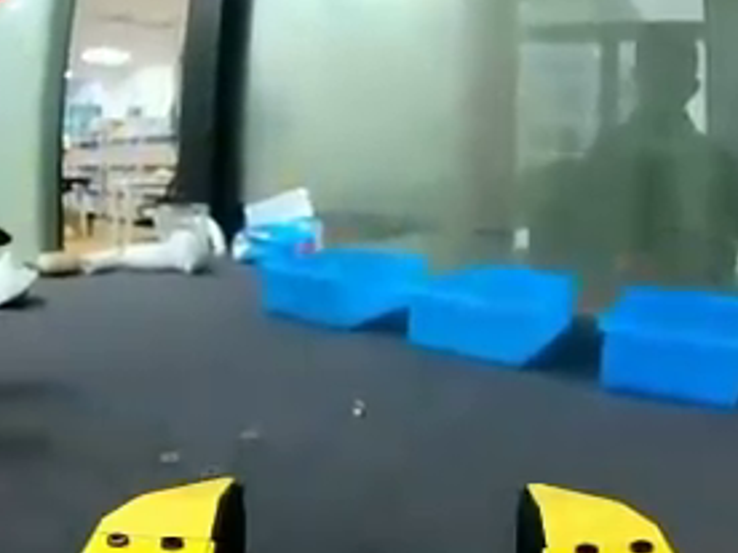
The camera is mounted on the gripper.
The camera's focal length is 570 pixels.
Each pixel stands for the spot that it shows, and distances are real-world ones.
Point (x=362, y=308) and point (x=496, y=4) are 46 centimetres apart.
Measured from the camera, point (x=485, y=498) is 25 centimetres away.
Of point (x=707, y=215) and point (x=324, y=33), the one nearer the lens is point (x=707, y=215).
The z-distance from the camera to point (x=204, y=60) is 100 centimetres.
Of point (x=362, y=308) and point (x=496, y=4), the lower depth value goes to point (x=362, y=308).
